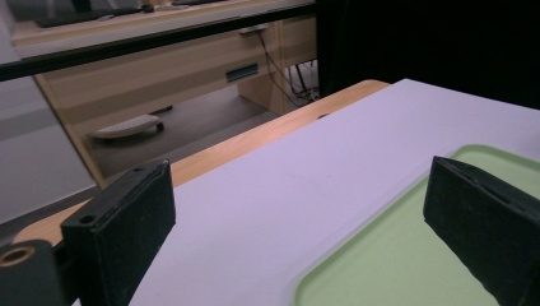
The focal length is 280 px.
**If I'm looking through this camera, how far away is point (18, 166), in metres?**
The camera is 1.045 metres from point (18, 166).

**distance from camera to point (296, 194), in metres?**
Somewhere near 0.363 metres.

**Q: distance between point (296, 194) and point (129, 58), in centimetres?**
Somewhere around 107.4 centimetres.

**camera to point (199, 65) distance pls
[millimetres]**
1319 millimetres.

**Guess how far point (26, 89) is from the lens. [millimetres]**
It's 970 millimetres away.

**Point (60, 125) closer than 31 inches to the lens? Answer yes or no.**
no

